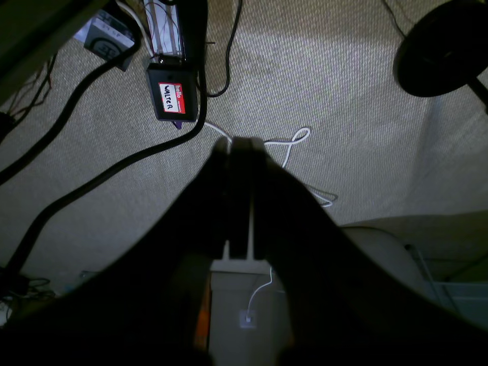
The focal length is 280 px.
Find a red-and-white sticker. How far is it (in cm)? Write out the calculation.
Location: (172, 98)
Edge pixels: (169, 83), (175, 113)
Size in the image = √((175 − 169)² + (113 − 83)²) = 31 px
Actual size ≈ 7.3 cm
Distance from the camera = focal length × actual size ÷ size in the image = 280 × 7.3 ÷ 31 = 65.9 cm
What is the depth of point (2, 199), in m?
1.085
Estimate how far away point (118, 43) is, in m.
0.642
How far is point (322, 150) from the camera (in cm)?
90.1
